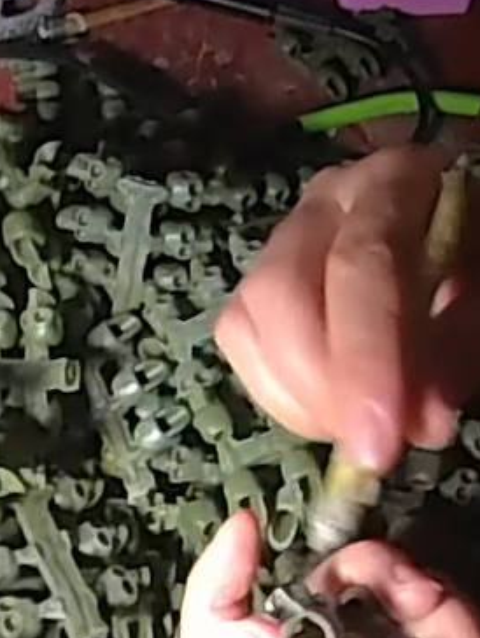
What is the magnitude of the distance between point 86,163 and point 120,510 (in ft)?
0.411

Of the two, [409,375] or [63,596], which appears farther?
[63,596]

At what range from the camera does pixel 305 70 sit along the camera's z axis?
1.626 ft

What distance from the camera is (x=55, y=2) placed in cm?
50.5

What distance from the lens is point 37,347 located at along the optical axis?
1.174ft

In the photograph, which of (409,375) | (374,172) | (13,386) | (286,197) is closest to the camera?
(409,375)

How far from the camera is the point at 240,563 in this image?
0.881 ft

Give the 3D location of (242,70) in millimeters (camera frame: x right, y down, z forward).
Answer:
(1, -124, 499)

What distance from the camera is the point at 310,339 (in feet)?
0.821

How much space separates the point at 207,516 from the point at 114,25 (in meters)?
0.276

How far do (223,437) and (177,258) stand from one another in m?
0.071

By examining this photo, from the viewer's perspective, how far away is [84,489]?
0.358 metres

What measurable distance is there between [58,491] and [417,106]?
25.5 cm

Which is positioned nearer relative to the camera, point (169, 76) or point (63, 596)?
point (63, 596)

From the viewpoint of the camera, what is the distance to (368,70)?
485 millimetres

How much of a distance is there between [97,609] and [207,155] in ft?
0.659

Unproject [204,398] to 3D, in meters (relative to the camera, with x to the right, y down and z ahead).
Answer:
(-0.013, 0.028, 0.360)

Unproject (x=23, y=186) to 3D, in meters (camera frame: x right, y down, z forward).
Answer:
(-0.081, -0.049, 0.375)

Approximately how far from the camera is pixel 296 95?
1.622ft

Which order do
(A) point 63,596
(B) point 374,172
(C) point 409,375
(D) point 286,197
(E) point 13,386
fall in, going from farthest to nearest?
(D) point 286,197 > (E) point 13,386 > (A) point 63,596 > (B) point 374,172 > (C) point 409,375

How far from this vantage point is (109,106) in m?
0.459

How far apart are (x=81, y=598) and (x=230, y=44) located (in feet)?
0.957

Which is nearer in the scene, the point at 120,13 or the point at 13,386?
the point at 13,386
